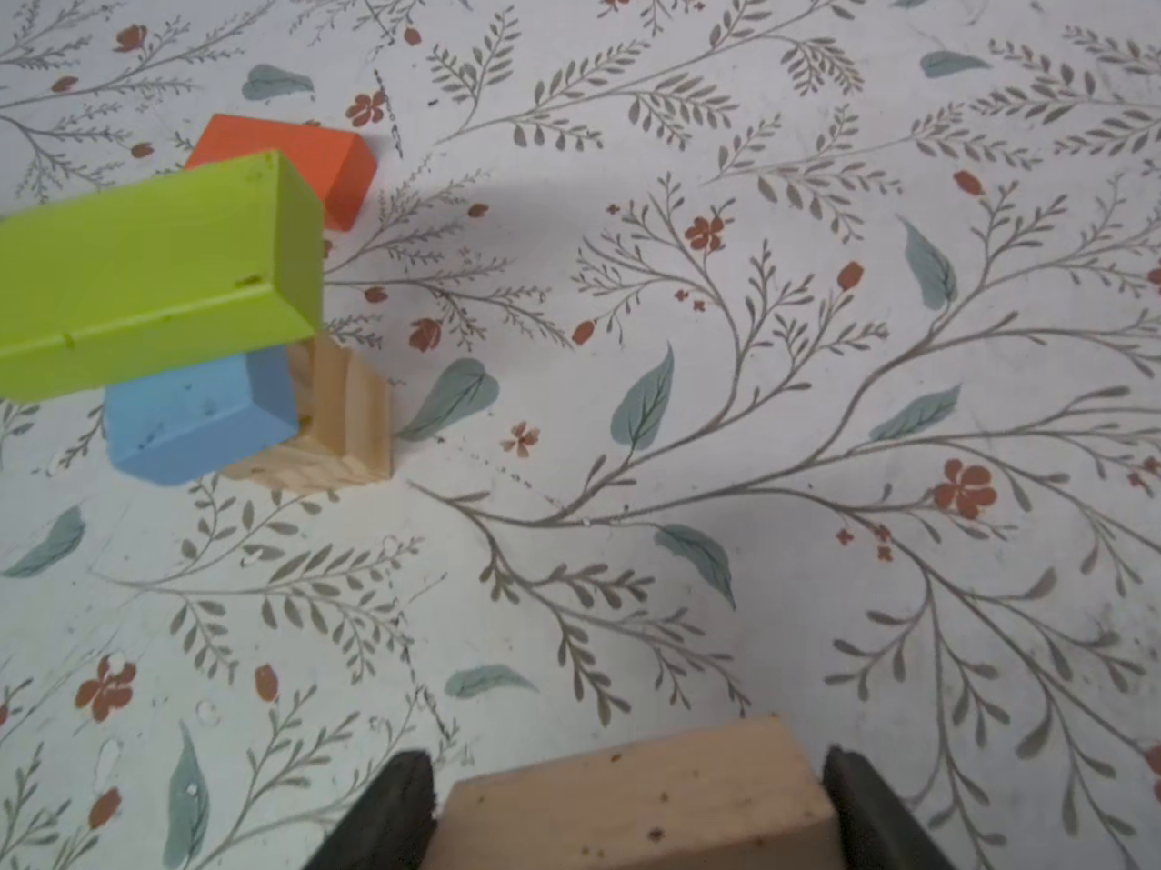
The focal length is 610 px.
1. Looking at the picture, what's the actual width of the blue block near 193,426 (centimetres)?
About 1.9cm
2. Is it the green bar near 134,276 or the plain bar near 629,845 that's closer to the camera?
The plain bar
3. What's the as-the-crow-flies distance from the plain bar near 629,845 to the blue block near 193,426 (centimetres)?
About 9.9cm
